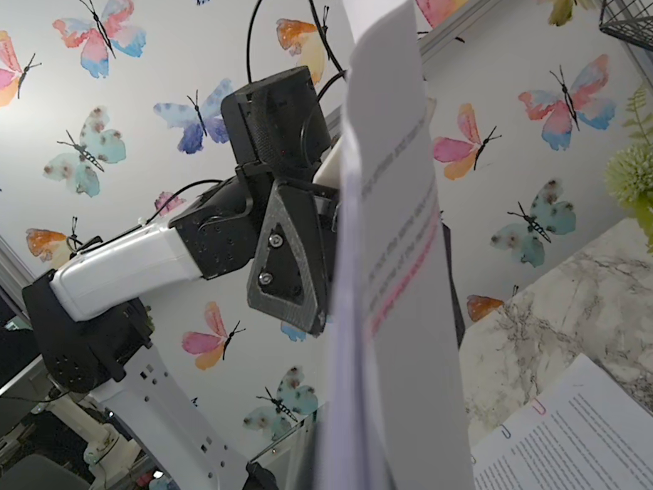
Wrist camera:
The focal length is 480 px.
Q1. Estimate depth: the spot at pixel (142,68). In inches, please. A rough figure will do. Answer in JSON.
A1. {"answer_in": 31}

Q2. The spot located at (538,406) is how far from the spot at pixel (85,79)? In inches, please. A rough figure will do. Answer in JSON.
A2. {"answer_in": 32}

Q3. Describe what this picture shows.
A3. A black and white robot arm is next to a sheet of printed paper seen close up, with a butterfly-patterned wall behind and more printed pages on a marbled surface.

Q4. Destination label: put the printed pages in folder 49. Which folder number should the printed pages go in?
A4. Folder 49

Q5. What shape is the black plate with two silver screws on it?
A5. It is roughly triangular, with cut-off corners.

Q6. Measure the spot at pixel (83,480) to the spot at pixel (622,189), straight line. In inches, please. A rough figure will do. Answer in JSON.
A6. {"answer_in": 70}

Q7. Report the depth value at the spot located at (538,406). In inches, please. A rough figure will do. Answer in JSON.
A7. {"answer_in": 23}

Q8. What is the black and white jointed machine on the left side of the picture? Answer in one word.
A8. Robot

